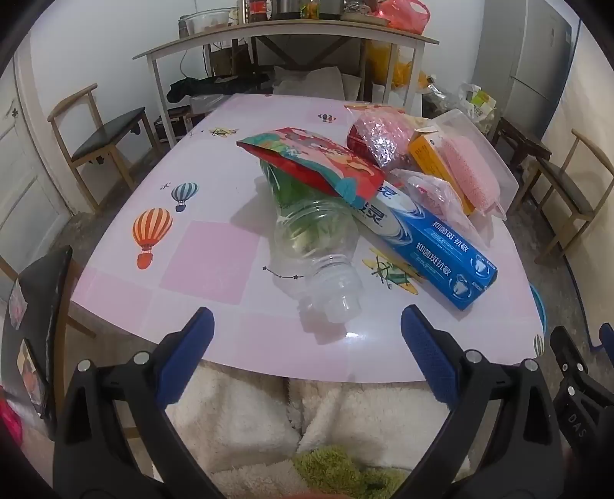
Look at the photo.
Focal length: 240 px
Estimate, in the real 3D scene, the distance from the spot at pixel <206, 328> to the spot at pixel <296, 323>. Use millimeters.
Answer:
94mm
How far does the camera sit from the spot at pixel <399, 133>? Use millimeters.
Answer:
About 280mm from the camera.
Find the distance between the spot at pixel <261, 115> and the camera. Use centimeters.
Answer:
The spot at pixel <261, 115> sits about 45.7cm away.
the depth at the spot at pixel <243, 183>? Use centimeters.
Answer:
29.1cm.
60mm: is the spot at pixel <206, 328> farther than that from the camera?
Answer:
Yes
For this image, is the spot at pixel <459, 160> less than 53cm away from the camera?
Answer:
Yes
